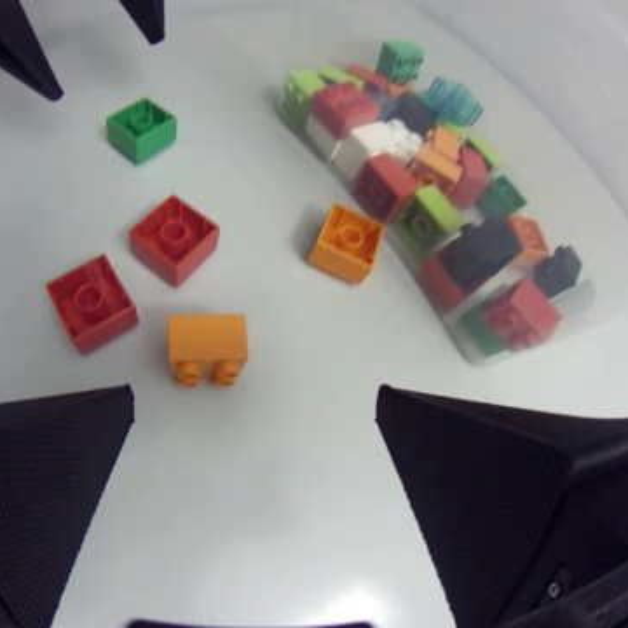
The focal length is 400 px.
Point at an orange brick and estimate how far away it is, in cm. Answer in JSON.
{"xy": [206, 346], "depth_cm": 15.3}
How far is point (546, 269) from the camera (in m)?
0.136
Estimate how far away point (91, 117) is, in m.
0.240
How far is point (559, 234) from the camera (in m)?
0.124
